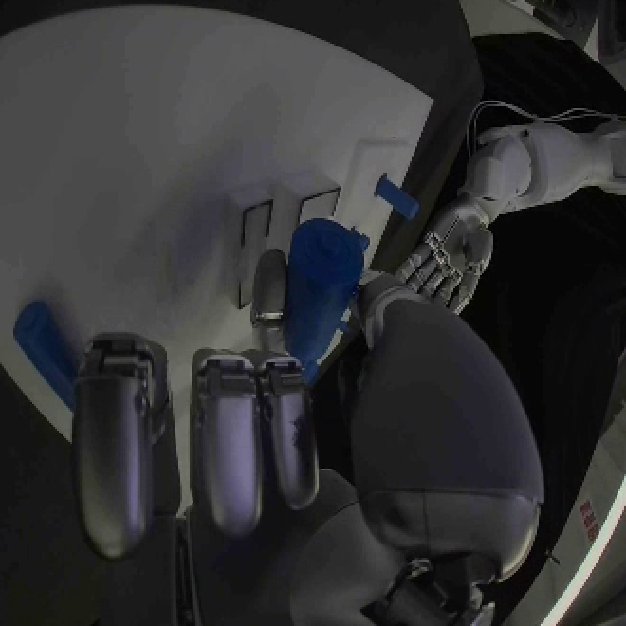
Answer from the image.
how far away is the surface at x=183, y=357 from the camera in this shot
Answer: Approximately 13.9 cm.
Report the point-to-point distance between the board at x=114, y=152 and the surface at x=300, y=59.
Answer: Approximately 8.8 cm.
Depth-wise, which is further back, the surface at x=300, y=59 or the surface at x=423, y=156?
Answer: The surface at x=423, y=156.
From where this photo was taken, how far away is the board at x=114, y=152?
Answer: Approximately 6.1 cm.
